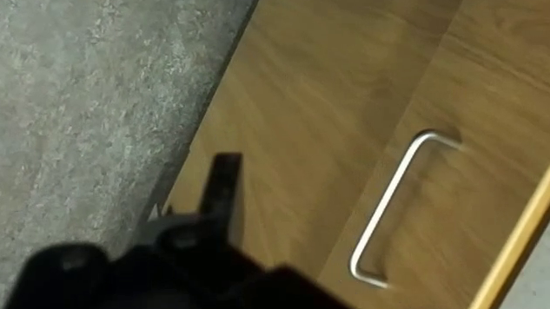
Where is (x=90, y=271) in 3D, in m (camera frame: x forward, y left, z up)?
(0.108, 0.030, -0.019)

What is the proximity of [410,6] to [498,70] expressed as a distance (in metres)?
0.18

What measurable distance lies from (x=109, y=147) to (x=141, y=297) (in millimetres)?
1034

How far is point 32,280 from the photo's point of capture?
0.349 ft

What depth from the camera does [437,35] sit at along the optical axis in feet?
1.64

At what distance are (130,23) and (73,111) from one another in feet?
0.58

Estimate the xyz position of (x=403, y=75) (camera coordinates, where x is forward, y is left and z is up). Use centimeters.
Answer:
(52.6, -10.7, 6.7)

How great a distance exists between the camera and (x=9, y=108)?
40.87 inches

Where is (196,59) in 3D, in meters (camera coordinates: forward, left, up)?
(1.094, 0.135, 0.165)

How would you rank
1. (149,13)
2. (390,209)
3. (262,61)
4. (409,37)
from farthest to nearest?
(149,13) > (262,61) > (409,37) > (390,209)

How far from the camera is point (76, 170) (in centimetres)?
111.5

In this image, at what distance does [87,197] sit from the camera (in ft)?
3.75

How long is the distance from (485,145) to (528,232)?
0.06 m

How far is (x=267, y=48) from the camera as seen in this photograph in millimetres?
880

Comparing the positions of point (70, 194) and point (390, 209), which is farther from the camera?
point (70, 194)

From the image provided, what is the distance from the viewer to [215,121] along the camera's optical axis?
996 mm

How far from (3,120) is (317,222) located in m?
0.68

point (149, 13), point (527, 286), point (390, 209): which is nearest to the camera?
point (527, 286)

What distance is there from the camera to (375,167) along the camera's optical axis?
0.52m

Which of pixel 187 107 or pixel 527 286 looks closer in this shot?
pixel 527 286

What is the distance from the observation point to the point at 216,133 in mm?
969

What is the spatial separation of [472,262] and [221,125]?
642 mm

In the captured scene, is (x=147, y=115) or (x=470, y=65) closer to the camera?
(x=470, y=65)
